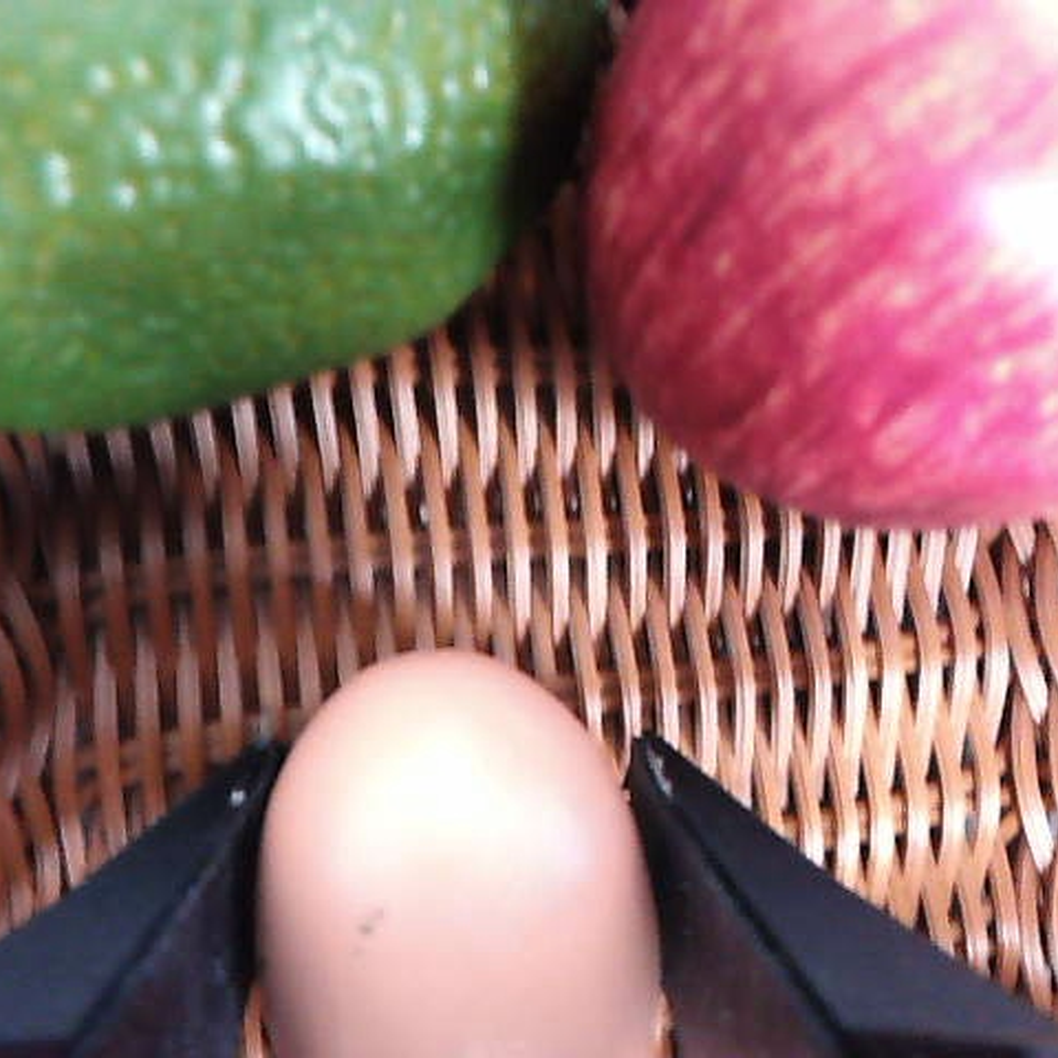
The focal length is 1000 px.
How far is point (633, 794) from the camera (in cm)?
12.2
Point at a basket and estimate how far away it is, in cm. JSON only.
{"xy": [7, 638], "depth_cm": 12.4}
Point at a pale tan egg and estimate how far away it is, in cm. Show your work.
Position in the image: (459, 893)
Edges: (263, 854), (642, 854)
Size in the image = 642 - 263 = 379 px
Physical size ≈ 3.9 cm
Distance from the camera = focal length · physical size / size in the image = 1000 · 3.9 / 379 = 10.3 cm
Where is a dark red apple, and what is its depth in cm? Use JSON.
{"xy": [865, 208], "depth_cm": 7.0}
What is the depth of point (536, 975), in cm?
9.6
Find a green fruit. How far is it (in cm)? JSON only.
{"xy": [51, 214], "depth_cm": 7.9}
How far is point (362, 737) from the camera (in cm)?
10.0
